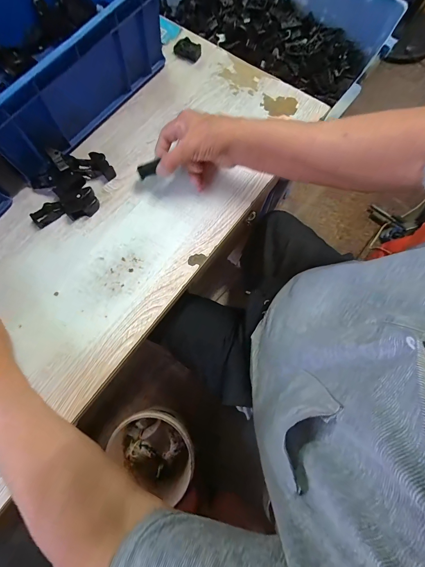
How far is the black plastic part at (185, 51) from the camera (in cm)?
47.4
